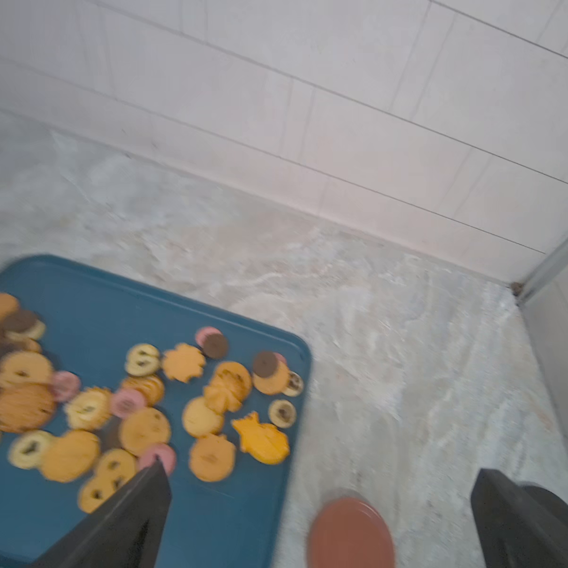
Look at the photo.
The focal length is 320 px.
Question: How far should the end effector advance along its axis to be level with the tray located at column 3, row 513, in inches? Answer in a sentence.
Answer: In the gripper's forward direction, the gap from the tips to the tray located at column 3, row 513 measures 3.8 inches.

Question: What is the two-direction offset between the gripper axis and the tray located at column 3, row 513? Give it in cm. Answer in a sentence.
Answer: To line the gripper up with the tray located at column 3, row 513 in its own frame, it should move 26.0 centimetres to the left and 17.4 centimetres down.

